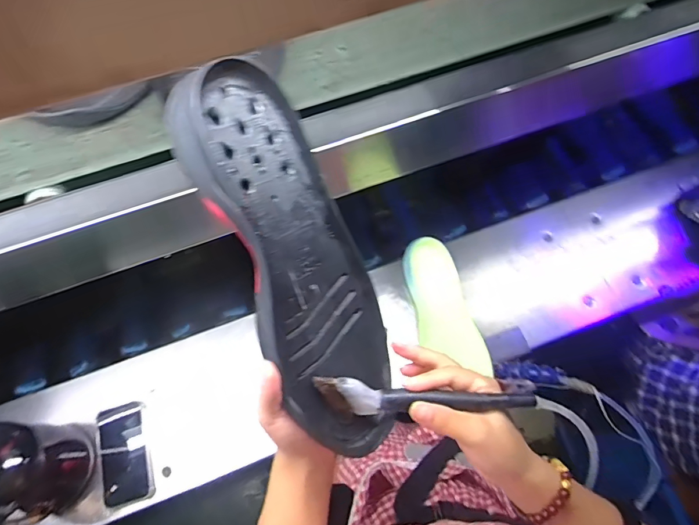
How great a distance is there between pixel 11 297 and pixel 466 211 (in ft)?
2.706

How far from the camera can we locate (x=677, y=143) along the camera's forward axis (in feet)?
3.162

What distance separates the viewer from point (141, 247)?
0.838 metres

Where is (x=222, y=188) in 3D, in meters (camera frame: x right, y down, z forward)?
(-0.090, -0.052, 0.305)

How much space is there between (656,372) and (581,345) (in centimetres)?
18.1

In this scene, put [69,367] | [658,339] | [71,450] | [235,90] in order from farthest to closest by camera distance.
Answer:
[658,339] → [69,367] → [71,450] → [235,90]

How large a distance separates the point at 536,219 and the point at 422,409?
0.652m

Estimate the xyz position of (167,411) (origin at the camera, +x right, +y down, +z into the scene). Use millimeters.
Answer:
(-309, 253, 735)

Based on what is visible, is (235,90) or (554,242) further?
(554,242)

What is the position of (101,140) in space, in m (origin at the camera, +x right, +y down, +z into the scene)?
(-0.243, -0.120, 0.423)

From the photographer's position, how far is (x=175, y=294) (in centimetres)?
82.2

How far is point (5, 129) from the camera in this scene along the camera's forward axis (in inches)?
17.43

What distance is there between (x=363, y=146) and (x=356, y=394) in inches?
26.83

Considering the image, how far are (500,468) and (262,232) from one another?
25.9 cm

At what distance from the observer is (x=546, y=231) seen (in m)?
0.868

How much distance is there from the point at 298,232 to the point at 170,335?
59.8cm

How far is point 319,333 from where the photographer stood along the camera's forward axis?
365 mm

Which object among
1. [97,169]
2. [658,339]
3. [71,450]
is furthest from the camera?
[658,339]

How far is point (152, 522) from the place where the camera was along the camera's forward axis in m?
1.161

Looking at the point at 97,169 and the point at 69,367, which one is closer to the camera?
the point at 97,169

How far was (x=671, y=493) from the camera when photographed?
86.0 cm

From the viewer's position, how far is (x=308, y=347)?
1.171ft
